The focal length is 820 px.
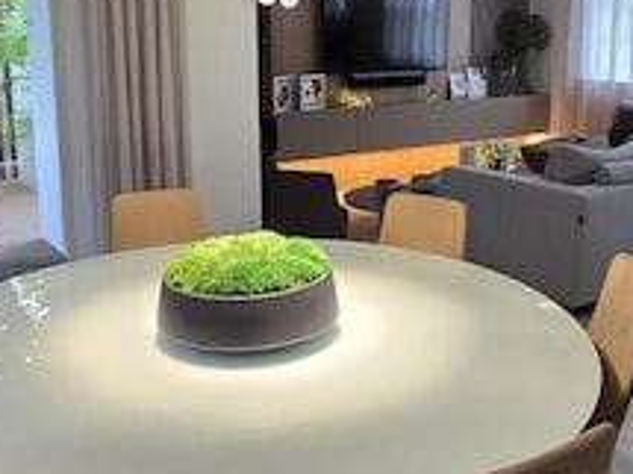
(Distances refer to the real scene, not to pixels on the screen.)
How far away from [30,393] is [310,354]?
54cm

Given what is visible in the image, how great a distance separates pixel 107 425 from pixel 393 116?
604 centimetres

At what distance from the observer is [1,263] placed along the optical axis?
320cm

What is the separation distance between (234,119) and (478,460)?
235 cm

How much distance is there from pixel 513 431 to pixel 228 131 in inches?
89.3

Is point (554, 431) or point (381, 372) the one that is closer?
point (554, 431)

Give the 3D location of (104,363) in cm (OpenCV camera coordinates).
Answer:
(-42, 25, 168)

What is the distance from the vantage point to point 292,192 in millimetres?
4545

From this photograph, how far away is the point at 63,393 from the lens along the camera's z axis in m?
1.54

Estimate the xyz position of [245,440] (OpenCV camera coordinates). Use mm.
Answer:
(-112, 328, 1370)

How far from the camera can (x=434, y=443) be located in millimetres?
1344

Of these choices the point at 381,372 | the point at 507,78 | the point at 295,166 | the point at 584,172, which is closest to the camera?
the point at 381,372

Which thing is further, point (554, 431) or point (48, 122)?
point (48, 122)

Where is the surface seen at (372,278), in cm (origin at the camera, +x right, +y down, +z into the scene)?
(16, 11, 224)

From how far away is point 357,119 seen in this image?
697cm

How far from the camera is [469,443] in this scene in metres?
1.34

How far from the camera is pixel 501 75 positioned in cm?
834

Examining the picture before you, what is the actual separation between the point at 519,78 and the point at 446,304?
6933mm

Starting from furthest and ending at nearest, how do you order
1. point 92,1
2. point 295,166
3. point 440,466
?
point 295,166, point 92,1, point 440,466

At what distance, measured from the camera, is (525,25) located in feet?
26.5

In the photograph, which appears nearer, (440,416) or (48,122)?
(440,416)

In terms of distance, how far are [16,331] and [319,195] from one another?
2786mm

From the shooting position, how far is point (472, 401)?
1.48 m
